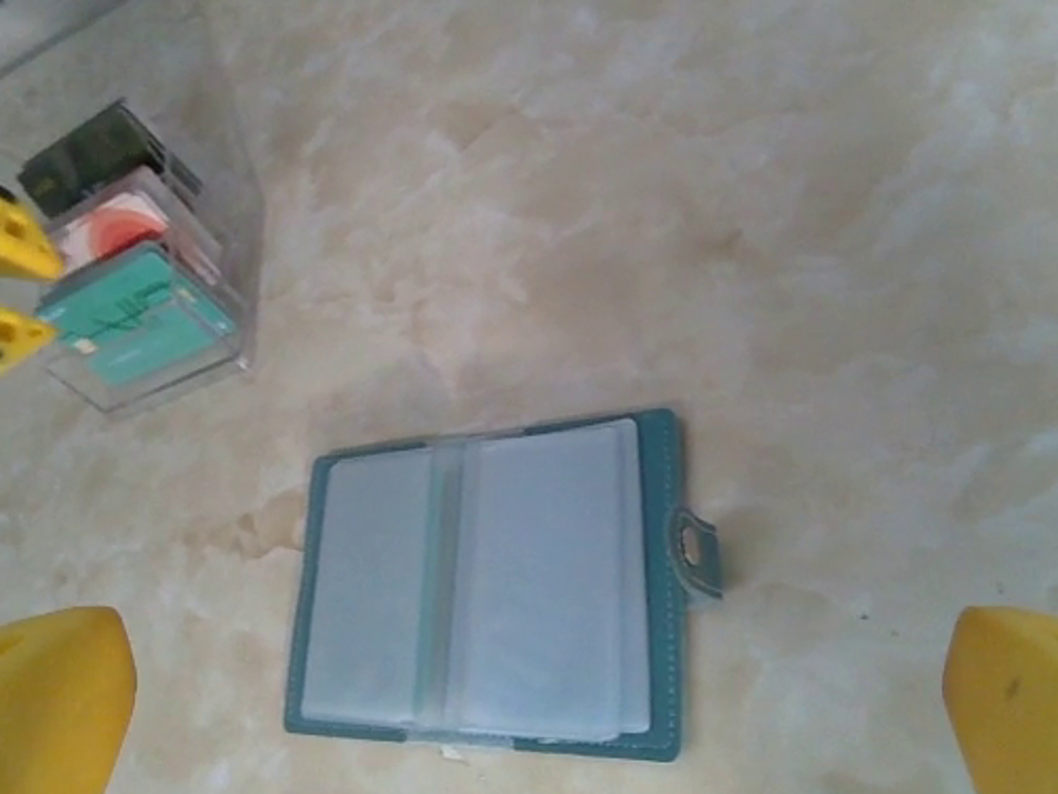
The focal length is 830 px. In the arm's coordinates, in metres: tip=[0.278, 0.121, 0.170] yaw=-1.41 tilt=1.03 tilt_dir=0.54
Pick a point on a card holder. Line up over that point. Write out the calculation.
Card holder: at (490, 601)
Spot straight below the gripper: (861, 704)
Gap right in the image ≈ -0.111 m
Gap up in the image ≈ 0.035 m
Image right, in the arm's axes = (cos(yaw), sin(yaw)) = (cos(-1.41), sin(-1.41)) = (0.160, -0.987)
Image up, in the arm's axes = (-sin(yaw), cos(yaw)) = (0.987, 0.160)
Move = gap right × image right + gap up × image up = -0.111 × (0.160, -0.987) + 0.035 × (0.987, 0.160) = (0.017, 0.115) m
Target = tip + move = (0.278, 0.121) + (0.017, 0.115) = (0.295, 0.236) m
Length of the move = √(0.017² + 0.115²) = 0.116 m
Already lined up (within 0.02 m)? 0.116 ≥ 0.02, so no
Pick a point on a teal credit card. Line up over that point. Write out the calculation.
Teal credit card: at (129, 312)
Spot straight below the gripper: (861, 704)
Gap right in the image ≈ -0.299 m
Gap up in the image ≈ 0.181 m
Image right, in the arm's axes = (cos(yaw), sin(yaw)) = (cos(-1.41), sin(-1.41)) = (0.160, -0.987)
Image up, in the arm's axes = (-sin(yaw), cos(yaw)) = (0.987, 0.160)
Move = gap right × image right + gap up × image up = -0.299 × (0.160, -0.987) + 0.181 × (0.987, 0.160) = (0.131, 0.324) m
Target = tip + move = (0.278, 0.121) + (0.131, 0.324) = (0.409, 0.445) m
Length of the move = √(0.131² + 0.324²) = 0.349 m
Already lined up (within 0.02 m)? 0.349 ≥ 0.02, so no
